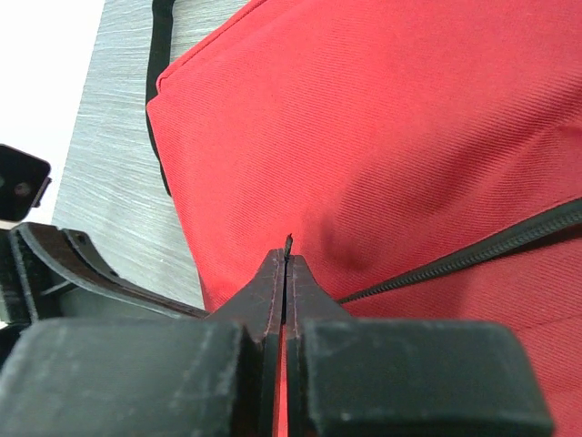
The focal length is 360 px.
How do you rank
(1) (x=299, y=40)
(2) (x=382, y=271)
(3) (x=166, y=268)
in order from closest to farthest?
(2) (x=382, y=271)
(1) (x=299, y=40)
(3) (x=166, y=268)

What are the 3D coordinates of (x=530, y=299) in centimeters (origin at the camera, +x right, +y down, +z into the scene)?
(8.9, 3.0, 13.2)

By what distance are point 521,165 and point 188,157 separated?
16.4cm

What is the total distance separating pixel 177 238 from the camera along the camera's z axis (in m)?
0.37

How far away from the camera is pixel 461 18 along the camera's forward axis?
14.5 cm

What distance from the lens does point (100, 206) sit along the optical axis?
46.1 cm

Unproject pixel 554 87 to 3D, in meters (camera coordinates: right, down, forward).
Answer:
(0.093, -0.046, 0.125)

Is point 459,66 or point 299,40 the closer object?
point 459,66

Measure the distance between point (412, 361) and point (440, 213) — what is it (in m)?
0.12

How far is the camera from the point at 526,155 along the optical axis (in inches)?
5.21

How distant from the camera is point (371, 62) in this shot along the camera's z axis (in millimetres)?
160

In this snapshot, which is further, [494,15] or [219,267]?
[219,267]

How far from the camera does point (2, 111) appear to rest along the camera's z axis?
0.49 metres

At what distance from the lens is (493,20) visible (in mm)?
139

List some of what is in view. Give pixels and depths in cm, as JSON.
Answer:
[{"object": "zip", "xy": [473, 251], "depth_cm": 13.7}]

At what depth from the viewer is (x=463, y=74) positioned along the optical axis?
0.14 m

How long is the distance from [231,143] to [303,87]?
0.05 m

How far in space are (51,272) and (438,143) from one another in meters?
0.20
